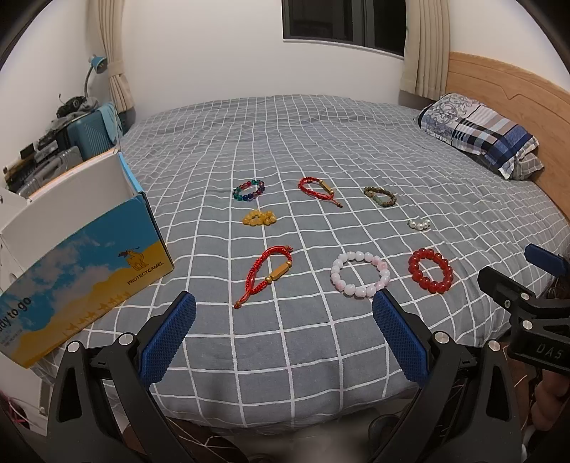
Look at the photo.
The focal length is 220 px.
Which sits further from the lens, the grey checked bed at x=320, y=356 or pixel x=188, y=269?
pixel x=188, y=269

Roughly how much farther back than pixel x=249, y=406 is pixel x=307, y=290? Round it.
around 0.08 metres

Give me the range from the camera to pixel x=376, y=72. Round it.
around 1.01 metres

